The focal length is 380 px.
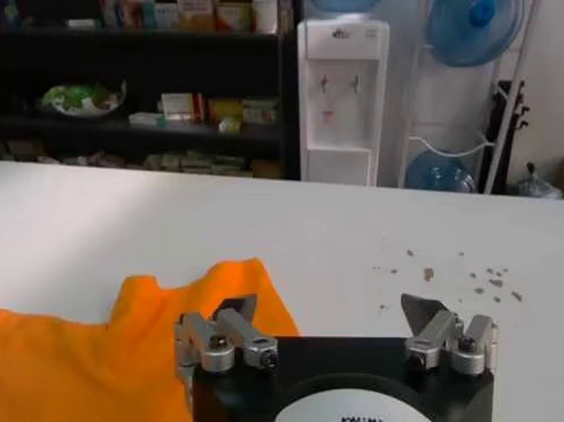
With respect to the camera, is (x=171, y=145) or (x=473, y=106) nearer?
(x=473, y=106)

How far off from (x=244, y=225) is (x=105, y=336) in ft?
0.541

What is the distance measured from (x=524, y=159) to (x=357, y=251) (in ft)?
5.522

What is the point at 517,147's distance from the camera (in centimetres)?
161.5

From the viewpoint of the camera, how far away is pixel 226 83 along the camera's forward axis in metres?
1.734

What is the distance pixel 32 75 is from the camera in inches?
76.59

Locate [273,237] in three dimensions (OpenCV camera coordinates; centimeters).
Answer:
(-0.7, 2.7, 37.5)

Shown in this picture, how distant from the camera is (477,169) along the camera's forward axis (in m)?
1.485

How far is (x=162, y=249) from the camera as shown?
37.0cm

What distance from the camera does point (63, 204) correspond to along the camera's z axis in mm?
452

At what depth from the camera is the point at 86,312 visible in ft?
1.004

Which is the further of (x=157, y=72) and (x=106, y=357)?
(x=157, y=72)

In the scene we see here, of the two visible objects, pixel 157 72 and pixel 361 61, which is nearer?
pixel 361 61

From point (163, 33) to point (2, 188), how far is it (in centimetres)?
115.4

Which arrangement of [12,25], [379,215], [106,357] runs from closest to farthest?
[106,357], [379,215], [12,25]

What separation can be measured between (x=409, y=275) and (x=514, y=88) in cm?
120.2

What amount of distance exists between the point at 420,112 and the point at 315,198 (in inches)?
54.64

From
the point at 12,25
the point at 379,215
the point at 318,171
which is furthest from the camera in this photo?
the point at 12,25

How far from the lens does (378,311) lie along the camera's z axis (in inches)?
11.24

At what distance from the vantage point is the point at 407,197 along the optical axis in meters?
0.426

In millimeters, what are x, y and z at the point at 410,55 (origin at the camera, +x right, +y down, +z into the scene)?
(523, -631, 1486)

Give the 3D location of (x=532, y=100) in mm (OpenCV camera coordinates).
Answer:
(1062, -470, 1505)

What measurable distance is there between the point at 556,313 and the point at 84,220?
0.453 metres
